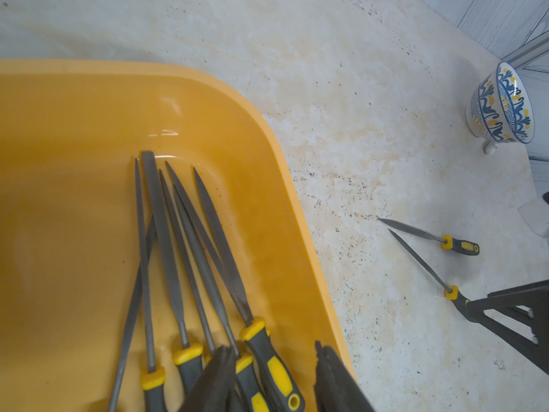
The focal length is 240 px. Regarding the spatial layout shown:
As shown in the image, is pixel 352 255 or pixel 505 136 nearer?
pixel 352 255

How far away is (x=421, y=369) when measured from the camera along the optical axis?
0.259m

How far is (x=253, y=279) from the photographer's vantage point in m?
0.174

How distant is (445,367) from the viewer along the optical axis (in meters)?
0.281

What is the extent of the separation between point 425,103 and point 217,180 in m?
0.349

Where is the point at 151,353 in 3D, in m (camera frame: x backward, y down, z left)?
(-0.133, 0.078, 0.070)

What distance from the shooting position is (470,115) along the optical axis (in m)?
0.421

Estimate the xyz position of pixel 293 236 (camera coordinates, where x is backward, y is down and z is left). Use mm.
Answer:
(-136, 16, -10)

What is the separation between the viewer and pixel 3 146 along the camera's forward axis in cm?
10.2

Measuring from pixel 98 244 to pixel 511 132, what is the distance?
0.531 metres

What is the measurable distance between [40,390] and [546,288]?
1.137 feet

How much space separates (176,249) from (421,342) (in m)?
0.272

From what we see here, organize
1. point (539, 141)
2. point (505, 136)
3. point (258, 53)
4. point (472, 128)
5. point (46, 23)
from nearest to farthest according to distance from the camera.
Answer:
point (46, 23)
point (258, 53)
point (505, 136)
point (472, 128)
point (539, 141)

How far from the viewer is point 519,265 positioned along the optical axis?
0.441m

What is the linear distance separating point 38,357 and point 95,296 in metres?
0.033

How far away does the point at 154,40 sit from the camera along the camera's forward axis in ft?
0.577

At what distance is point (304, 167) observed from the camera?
0.228 metres

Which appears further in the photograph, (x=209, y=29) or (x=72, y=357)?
(x=209, y=29)

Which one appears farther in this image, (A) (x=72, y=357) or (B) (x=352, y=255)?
(B) (x=352, y=255)

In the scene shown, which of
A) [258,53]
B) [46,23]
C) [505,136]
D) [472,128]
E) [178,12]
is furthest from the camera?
[472,128]

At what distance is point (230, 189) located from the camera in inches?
6.78

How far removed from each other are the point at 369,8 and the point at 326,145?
228mm

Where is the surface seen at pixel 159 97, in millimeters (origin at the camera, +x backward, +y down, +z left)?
(-118, -50, 57)
